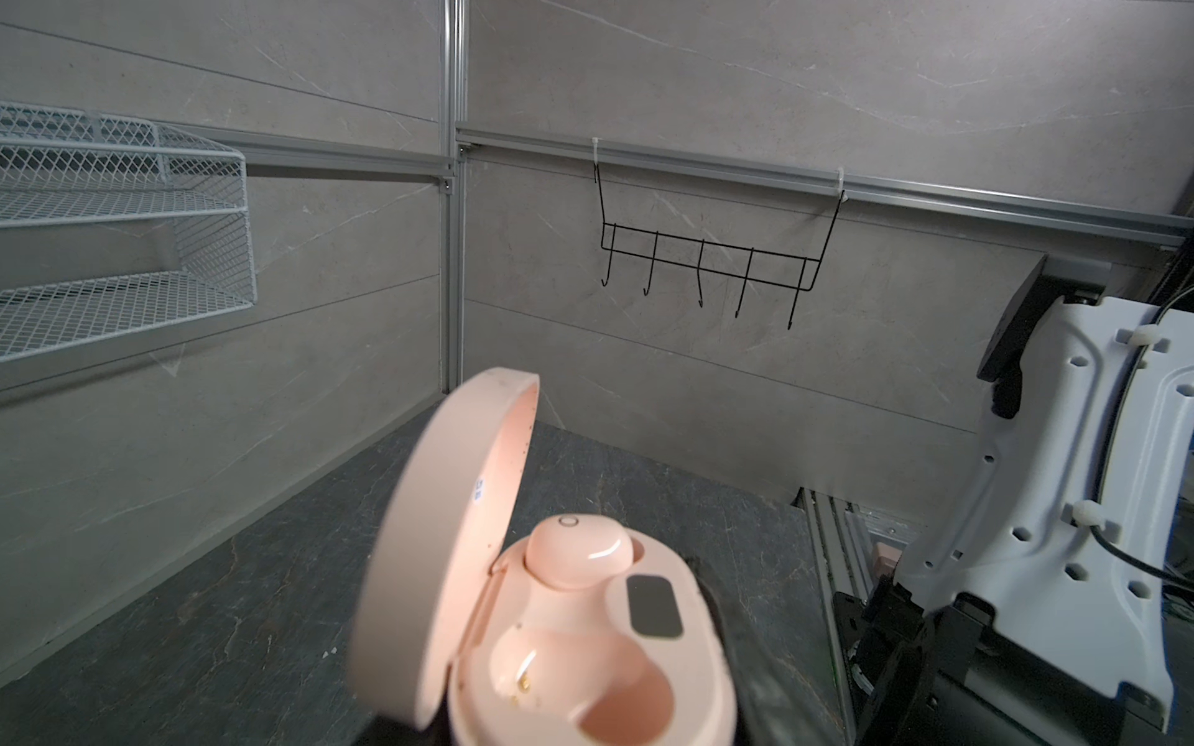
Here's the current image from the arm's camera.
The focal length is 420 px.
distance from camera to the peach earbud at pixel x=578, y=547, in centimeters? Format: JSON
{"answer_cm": 8.1}
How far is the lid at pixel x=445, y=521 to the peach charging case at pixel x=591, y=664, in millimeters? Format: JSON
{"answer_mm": 32}
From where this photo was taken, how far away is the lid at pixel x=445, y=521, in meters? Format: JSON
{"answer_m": 0.057}
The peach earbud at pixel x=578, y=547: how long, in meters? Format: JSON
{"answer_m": 0.021}
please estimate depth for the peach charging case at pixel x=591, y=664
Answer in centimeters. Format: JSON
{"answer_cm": 6.4}
